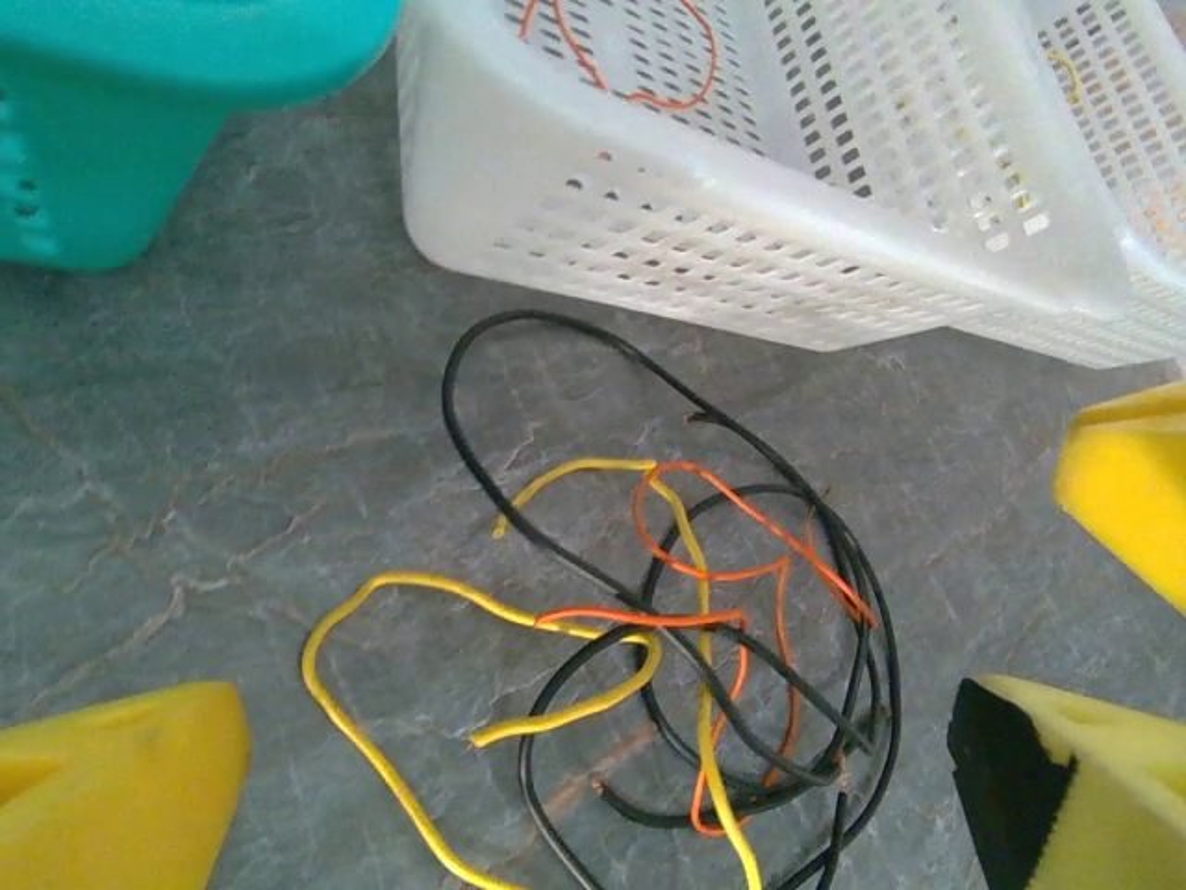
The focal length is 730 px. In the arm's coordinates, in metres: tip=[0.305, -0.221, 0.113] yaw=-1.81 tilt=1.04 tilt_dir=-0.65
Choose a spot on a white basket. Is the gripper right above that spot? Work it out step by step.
White basket: at (879, 177)
Where the gripper would land: (362, 757)
Offset right in the picture ≈ 0.181 m
Offset up in the picture ≈ 0.238 m
Picture right, in the arm's axes = (cos(yaw), sin(yaw)) = (cos(-1.81), sin(-1.81)) = (-0.237, -0.972)
Picture up, in the arm's axes = (-sin(yaw), cos(yaw)) = (0.972, -0.237)
Move = offset right × picture right + offset up × picture up = 0.181 × (-0.237, -0.972) + 0.238 × (0.972, -0.237) = (0.188, -0.232) m
New position = tip + move = (0.305, -0.221) + (0.188, -0.232) = (0.493, -0.453) m
Distance to move = √(0.188² + (-0.232)²) = 0.299 m
Lined up (within 0.02 m)? 0.299 ≥ 0.02, so no
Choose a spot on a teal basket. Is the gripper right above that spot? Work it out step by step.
Teal basket: at (71, 60)
Where the gripper would land: (362, 757)
Offset right in the picture ≈ -0.073 m
Offset up in the picture ≈ 0.064 m
Picture right, in the arm's axes = (cos(yaw), sin(yaw)) = (cos(-1.81), sin(-1.81)) = (-0.237, -0.972)
Picture up, in the arm's axes = (-sin(yaw), cos(yaw)) = (0.972, -0.237)
Move = offset right × picture right + offset up × picture up = -0.073 × (-0.237, -0.972) + 0.064 × (0.972, -0.237) = (0.080, 0.056) m
New position = tip + move = (0.305, -0.221) + (0.080, 0.056) = (0.385, -0.165) m
Distance to move = √(0.080² + 0.056²) = 0.098 m
Lined up (within 0.02 m)? 0.098 ≥ 0.02, so no
